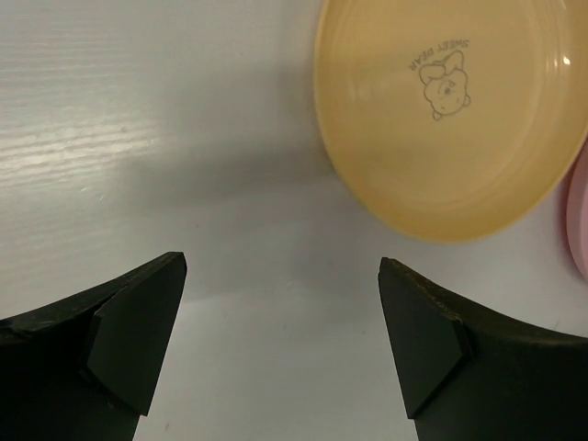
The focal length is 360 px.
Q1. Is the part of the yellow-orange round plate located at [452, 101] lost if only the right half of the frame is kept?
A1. No

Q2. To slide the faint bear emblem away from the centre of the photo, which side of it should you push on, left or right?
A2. Left

